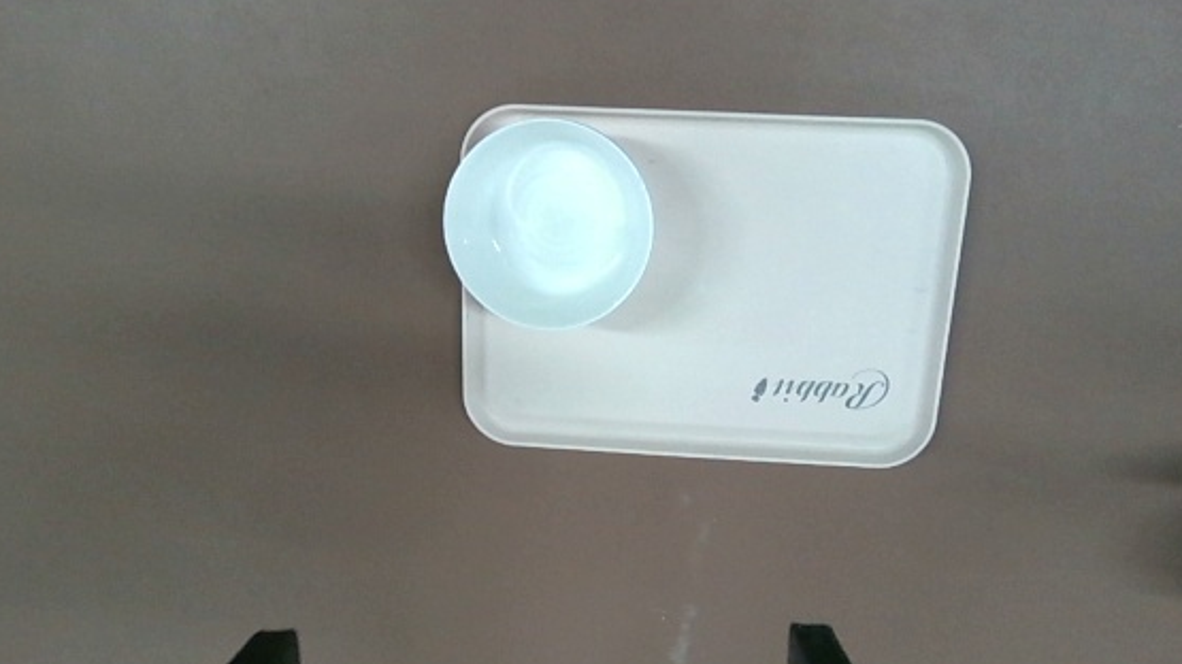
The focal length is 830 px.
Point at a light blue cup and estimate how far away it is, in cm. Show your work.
Location: (548, 226)
Edge pixels: (444, 224), (652, 224)
Apparent size = 652 - 444 = 208 px
True size ≈ 11.9 cm
Depth = focal length · true size / apparent size = 830 · 11.9 / 208 = 47.5 cm
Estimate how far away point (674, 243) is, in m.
0.518
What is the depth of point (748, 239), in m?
0.514
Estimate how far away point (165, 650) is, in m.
0.627
